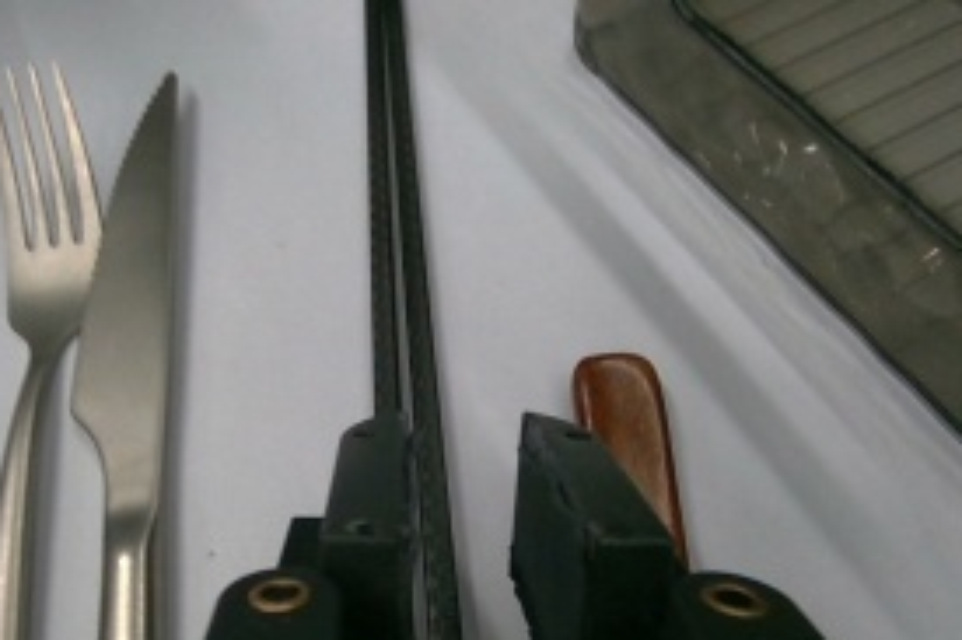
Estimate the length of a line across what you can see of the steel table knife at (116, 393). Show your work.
True size ≈ 2.0 cm
Opposite edges: (75, 391), (166, 396)
Apparent size = sqrt((166 - 75)^2 + (396 - 391)^2) = 91 px
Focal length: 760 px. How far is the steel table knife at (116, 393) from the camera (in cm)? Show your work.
Depth = focal length * true size / apparent size = 760 * 2.0 / 91 = 16.7 cm
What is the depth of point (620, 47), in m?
0.173
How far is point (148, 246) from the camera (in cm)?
17.5
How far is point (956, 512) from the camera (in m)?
0.128
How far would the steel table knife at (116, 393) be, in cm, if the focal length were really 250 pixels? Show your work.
Depth = focal length * true size / apparent size = 250 * 2.0 / 91 = 5.5 cm
